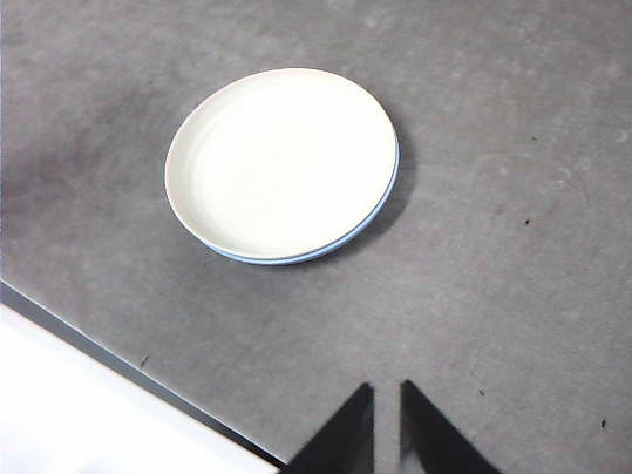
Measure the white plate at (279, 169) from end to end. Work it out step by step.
True span ≈ 20.0 cm
Edges: (182, 224), (381, 108)
Span in pixels = √((381 - 182)² + (224 - 108)²) = 230 px
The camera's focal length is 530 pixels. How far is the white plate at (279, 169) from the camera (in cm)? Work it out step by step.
Depth = focal length · true span / span in pixels = 530 · 20.0 / 230 = 46.1 cm
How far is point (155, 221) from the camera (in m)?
0.494
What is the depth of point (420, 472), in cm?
9.0
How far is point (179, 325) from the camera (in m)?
0.440
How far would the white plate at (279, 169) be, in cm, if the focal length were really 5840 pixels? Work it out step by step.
Depth = focal length · true span / span in pixels = 5840 · 20.0 / 230 = 507.8 cm
